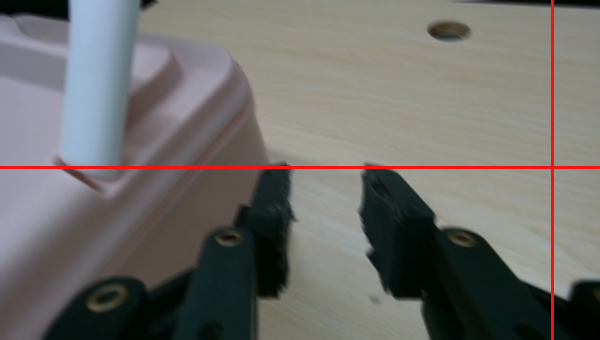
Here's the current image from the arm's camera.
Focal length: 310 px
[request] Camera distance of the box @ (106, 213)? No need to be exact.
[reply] 4in.
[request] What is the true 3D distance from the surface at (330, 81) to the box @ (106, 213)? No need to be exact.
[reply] 12in.
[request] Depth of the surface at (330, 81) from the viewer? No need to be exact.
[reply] 14in.
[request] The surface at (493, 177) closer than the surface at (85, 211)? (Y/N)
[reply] N.
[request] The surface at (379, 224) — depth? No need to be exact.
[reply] 3in.
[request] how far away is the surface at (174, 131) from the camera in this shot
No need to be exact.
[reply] 4in.
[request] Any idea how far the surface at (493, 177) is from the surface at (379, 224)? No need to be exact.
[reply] 8in.
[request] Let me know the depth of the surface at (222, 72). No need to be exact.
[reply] 5in.
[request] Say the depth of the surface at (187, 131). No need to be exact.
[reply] 4in.
